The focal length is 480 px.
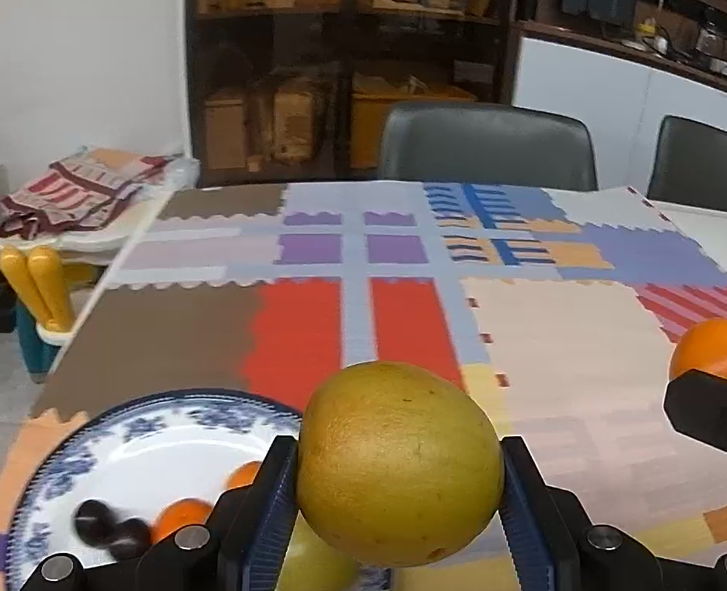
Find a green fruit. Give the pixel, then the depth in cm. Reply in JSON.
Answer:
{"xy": [313, 567], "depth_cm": 17.5}

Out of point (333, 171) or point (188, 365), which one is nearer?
point (188, 365)

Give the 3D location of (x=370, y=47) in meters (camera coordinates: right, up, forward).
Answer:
(0.010, 0.705, 1.232)

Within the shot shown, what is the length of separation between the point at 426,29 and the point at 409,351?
46.46 inches

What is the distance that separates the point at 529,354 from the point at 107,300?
37.5cm

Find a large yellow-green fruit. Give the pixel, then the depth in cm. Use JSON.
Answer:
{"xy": [399, 462], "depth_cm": 8.2}

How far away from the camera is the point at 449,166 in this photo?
2.265 ft

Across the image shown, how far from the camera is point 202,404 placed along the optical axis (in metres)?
0.286

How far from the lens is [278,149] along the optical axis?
52.18 inches

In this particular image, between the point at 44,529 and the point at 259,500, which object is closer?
the point at 259,500

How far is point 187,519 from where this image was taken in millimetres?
194

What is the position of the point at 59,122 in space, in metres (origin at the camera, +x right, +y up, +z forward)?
(-1.079, 0.622, 1.363)

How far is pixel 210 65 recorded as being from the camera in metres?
1.140

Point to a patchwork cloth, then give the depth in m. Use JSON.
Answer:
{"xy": [558, 341], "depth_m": 0.371}

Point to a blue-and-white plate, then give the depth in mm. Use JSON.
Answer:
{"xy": [53, 481], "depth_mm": 226}

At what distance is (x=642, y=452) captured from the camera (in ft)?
0.886

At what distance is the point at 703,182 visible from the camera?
31.66 inches

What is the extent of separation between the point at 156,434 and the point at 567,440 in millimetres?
264

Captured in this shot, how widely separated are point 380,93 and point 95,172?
87.8 cm

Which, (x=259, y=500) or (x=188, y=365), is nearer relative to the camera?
(x=259, y=500)

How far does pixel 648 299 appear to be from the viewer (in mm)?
430
